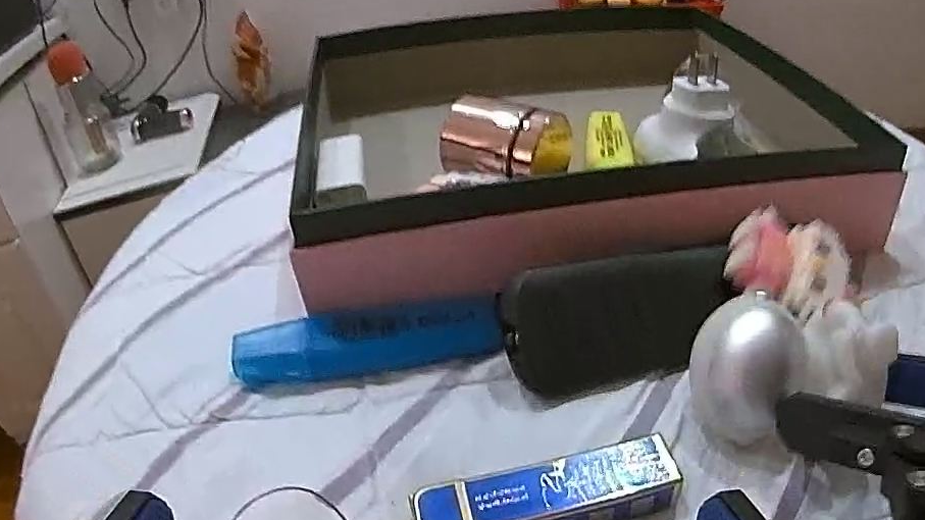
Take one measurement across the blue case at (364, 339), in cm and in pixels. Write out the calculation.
Real span ≈ 2.5 cm
Opposite edges: (361, 310), (369, 376)
Span in pixels = √((369 - 361)² + (376 - 310)²) = 66 px
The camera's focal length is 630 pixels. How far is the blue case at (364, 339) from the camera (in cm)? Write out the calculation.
Distance from the camera = focal length × real span / span in pixels = 630 × 2.5 / 66 = 23.9 cm
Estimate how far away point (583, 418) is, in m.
0.206
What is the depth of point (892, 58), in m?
1.510
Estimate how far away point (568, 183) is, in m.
0.220
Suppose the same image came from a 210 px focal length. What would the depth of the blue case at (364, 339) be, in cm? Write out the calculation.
Distance from the camera = focal length × real span / span in pixels = 210 × 2.5 / 66 = 8.0 cm
